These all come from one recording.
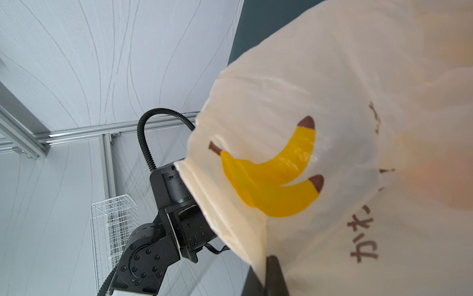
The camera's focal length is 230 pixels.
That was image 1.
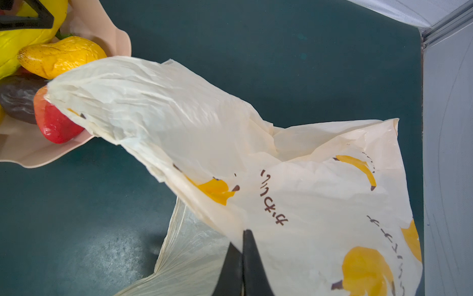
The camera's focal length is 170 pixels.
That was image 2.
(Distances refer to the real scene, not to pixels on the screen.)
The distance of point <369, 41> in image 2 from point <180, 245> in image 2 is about 55.8cm.
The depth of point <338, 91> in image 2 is 35.6cm.
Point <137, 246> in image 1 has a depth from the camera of 31.8cm.
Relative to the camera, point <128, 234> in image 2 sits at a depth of 26.9cm.
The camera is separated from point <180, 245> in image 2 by 26.9cm.
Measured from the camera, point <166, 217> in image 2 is 27.9cm away.
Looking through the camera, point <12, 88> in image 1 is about 61.2cm away.
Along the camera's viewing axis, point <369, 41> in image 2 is 38.7cm out.
